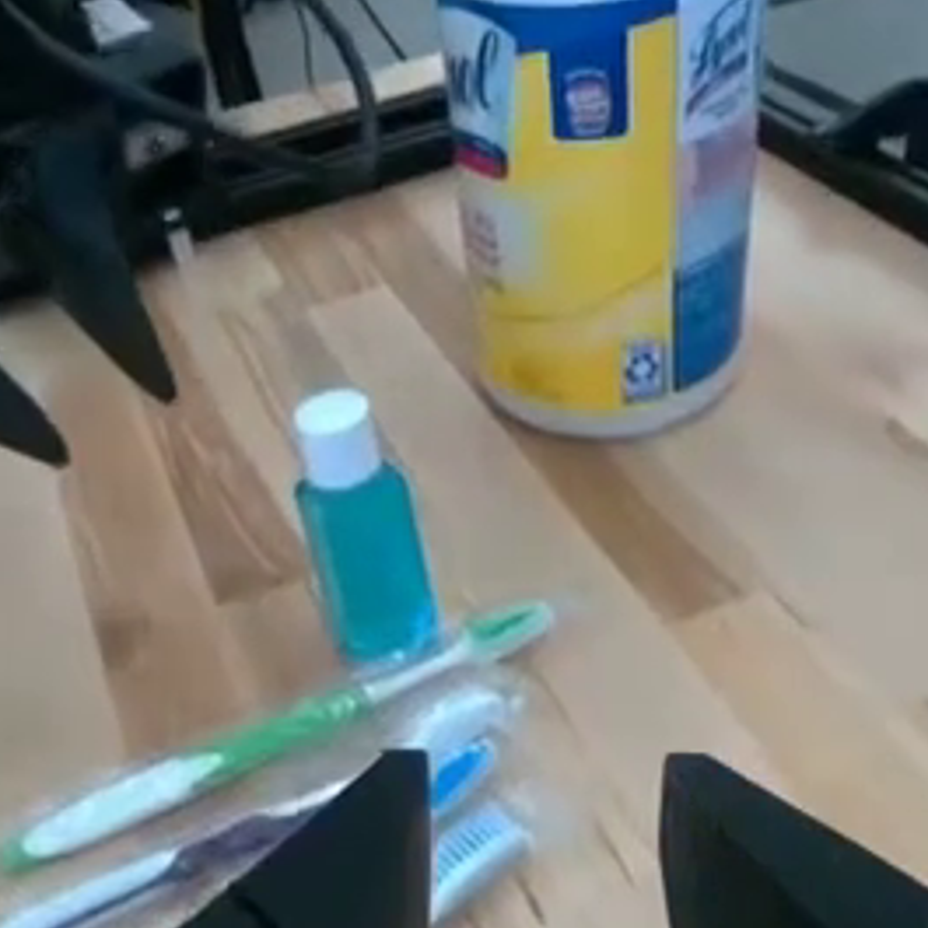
**Question:** Measured side to side, is the bottle at column 355, row 506 larger than 0.02 m? Answer yes or no.
**Answer:** Yes.

